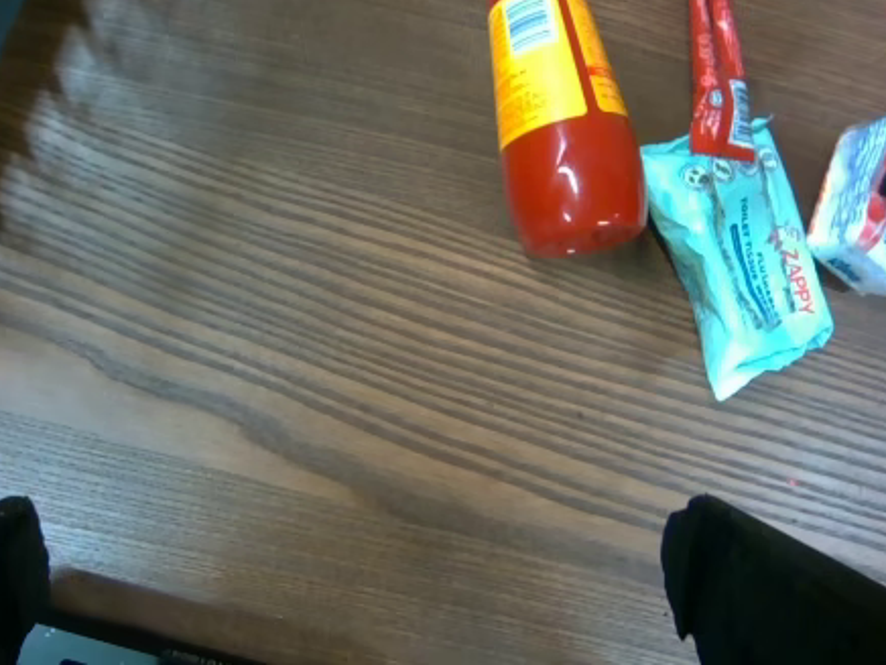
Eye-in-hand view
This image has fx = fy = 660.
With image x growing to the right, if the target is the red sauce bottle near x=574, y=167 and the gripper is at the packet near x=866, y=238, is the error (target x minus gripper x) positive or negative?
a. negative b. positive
a
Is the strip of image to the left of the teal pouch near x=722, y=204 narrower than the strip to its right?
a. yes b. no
b
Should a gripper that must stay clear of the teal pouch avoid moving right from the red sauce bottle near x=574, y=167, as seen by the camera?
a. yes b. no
a
